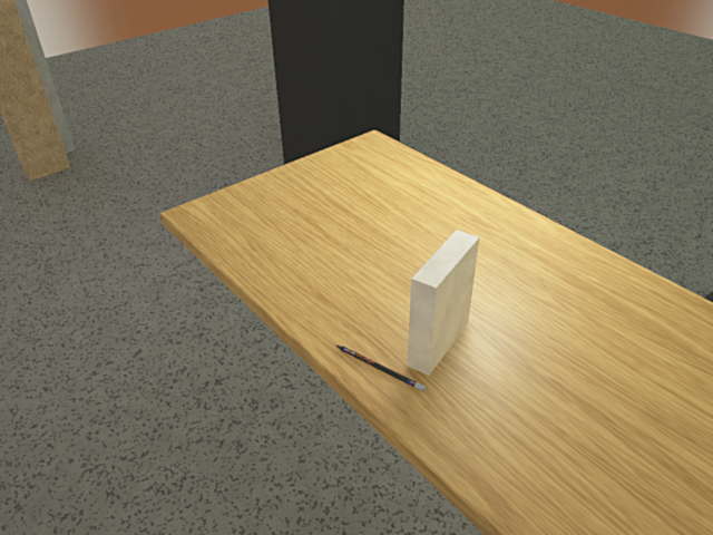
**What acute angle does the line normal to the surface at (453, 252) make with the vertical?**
0 degrees

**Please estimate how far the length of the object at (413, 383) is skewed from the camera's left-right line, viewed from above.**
35 degrees

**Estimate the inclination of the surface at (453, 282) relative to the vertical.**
0 degrees

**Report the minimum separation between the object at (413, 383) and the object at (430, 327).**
22 millimetres

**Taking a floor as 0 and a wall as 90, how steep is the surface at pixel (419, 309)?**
90 degrees

